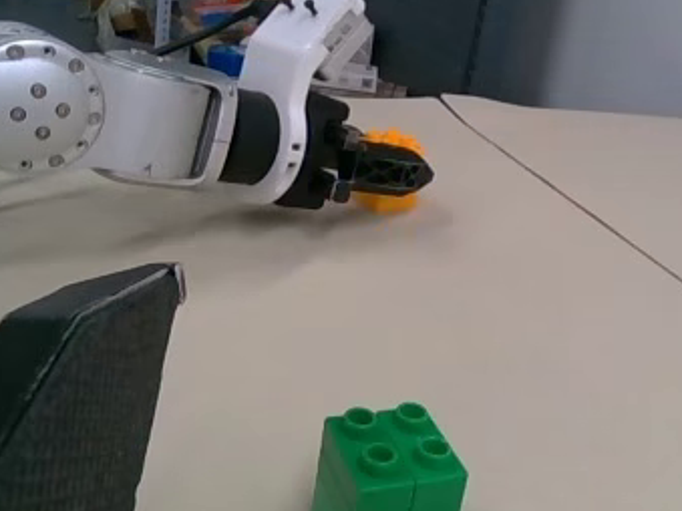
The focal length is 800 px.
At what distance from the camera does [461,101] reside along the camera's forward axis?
76.1 cm

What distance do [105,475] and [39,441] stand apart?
1.4 centimetres

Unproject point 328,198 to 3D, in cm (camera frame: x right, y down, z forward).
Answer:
(-0.5, -3.0, 41.5)

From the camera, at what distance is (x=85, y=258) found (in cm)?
36.7

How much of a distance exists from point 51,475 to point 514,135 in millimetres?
648

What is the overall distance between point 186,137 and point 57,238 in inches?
3.25

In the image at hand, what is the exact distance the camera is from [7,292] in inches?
13.10

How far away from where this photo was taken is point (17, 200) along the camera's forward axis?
415 millimetres

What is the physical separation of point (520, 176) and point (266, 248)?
9.71 inches

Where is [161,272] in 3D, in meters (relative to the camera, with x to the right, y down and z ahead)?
(-0.021, 0.002, 0.097)

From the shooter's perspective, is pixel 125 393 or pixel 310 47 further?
pixel 310 47

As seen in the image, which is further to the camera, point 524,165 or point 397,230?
point 524,165

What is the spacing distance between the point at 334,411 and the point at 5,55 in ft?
0.59

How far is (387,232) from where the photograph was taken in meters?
0.44

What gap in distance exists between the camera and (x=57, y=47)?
1.034 feet

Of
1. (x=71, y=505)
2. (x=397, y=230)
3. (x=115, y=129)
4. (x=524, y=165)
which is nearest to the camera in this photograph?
(x=71, y=505)

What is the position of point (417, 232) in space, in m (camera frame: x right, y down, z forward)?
(0.044, -0.013, 0.450)

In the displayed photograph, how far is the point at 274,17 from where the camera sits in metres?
0.40

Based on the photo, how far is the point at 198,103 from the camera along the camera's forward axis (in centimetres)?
35.3

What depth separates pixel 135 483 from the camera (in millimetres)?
87

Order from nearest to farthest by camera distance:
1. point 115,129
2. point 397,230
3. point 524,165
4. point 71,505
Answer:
point 71,505 < point 115,129 < point 397,230 < point 524,165

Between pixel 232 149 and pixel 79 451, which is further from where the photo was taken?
pixel 232 149
